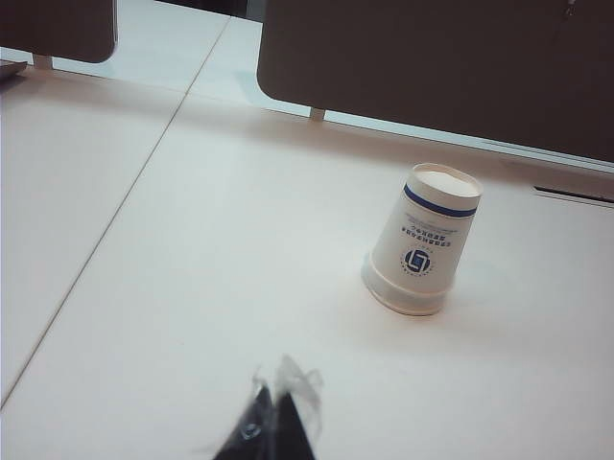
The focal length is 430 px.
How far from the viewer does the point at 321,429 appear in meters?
0.251

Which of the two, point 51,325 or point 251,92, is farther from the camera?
point 251,92

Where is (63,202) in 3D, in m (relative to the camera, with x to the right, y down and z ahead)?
(-0.215, -0.024, 0.374)

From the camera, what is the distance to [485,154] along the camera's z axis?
71.5 centimetres

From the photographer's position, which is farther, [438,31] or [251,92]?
[251,92]

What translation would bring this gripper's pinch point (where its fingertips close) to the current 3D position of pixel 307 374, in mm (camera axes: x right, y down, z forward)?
(4, 54, 186)

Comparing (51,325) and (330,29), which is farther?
(330,29)

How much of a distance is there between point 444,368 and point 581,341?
0.471 ft

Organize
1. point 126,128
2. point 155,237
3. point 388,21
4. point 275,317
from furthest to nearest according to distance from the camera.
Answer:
point 388,21
point 126,128
point 155,237
point 275,317

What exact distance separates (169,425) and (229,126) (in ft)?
1.419

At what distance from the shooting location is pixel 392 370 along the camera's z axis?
11.72 inches

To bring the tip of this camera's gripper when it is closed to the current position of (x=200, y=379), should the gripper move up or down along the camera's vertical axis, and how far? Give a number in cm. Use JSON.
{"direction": "down", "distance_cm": 5.1}

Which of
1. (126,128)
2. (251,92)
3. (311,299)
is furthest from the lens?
(251,92)

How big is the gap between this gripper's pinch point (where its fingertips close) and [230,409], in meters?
0.172

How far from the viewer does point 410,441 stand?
10.11 inches

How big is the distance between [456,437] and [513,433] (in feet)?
0.135

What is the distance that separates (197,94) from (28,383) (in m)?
0.514

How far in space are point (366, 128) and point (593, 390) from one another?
1.594ft

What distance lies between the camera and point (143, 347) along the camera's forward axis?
27.1 cm

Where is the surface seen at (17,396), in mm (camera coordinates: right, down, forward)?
(-157, 87, 230)

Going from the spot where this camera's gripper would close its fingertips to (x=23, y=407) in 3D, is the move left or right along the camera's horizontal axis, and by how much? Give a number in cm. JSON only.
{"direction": "left", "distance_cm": 14.2}

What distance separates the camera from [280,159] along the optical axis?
53.8cm

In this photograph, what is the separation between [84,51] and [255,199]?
14.42 inches

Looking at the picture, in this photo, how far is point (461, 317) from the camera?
0.359 meters

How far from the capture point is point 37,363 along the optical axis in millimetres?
247

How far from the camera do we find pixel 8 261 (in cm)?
30.6

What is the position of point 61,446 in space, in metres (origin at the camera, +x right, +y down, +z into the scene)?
(-0.124, 0.106, 0.214)
